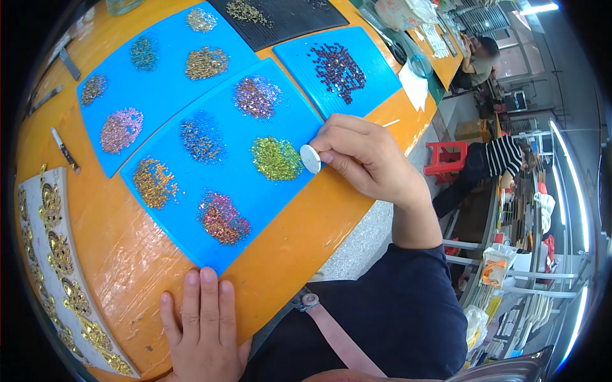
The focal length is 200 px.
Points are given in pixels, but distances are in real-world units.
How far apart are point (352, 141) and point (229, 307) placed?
7.66 inches

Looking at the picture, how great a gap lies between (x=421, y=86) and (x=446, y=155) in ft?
6.03

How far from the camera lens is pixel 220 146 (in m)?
0.16

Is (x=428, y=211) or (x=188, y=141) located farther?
(x=428, y=211)

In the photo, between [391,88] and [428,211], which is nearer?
[428,211]

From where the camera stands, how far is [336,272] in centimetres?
117.3

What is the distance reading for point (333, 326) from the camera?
189 mm

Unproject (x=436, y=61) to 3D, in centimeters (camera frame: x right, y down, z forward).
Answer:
(41.3, -43.3, 47.0)

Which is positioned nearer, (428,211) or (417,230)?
(428,211)

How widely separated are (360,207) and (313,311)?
150 mm

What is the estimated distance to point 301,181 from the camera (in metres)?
0.20

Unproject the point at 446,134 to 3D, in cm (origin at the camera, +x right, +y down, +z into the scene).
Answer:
(172.5, -70.4, 210.0)

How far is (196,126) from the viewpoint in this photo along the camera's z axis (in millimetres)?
147

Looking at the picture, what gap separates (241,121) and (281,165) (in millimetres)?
58

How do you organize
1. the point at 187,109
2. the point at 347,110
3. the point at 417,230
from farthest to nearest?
the point at 417,230
the point at 347,110
the point at 187,109

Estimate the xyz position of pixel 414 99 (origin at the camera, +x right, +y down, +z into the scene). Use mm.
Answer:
(198, -177, 327)

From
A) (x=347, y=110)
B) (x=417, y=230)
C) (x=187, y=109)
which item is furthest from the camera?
(x=417, y=230)

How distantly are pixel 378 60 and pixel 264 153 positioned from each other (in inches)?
10.15

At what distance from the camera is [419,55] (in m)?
0.30

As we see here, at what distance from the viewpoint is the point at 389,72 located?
11.22 inches

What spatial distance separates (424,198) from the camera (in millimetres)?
217

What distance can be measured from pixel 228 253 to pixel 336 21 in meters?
0.36

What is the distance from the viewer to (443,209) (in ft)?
5.90
